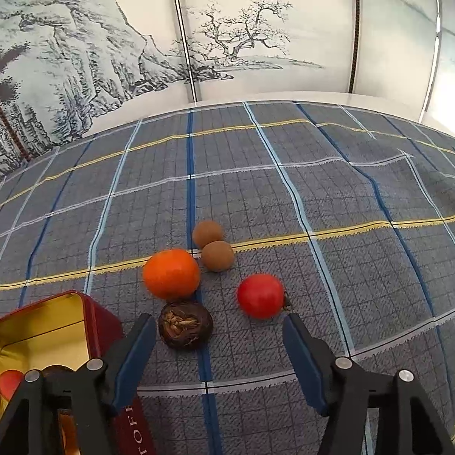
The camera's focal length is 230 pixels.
To centre the plaid cloth at <354, 211> in the next shot, should the wrist yaw left or right?
Answer:
right
To set a block down between the orange at <171, 272> and the red tomato at <260, 295> in the image, which side of the red tomato at <260, 295> should it go on, left or right?
Answer:
left
If the red tomato at <260, 295> were spun around to face directly toward the orange at <171, 272>, which side of the picture would it be facing, right or left?
Answer:
left
